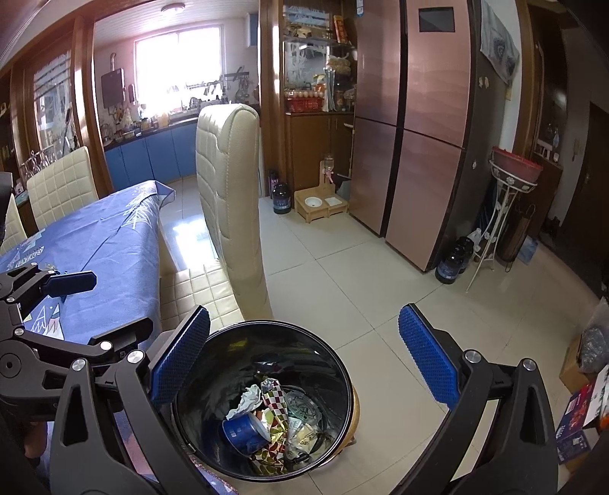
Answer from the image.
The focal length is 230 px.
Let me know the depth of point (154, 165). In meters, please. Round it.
The camera is 2.5 m from point (154, 165).
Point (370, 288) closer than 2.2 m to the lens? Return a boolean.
true
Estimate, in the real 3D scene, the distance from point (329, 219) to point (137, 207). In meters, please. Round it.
Close to 1.5 m.
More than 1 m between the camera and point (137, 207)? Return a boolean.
false
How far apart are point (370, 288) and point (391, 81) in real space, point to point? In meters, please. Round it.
It comes to 1.2 m.
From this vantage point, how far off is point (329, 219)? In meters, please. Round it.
About 1.8 m.
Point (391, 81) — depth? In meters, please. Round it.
It's 1.0 m away.
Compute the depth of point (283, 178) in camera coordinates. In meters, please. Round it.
Maybe 1.9 m.
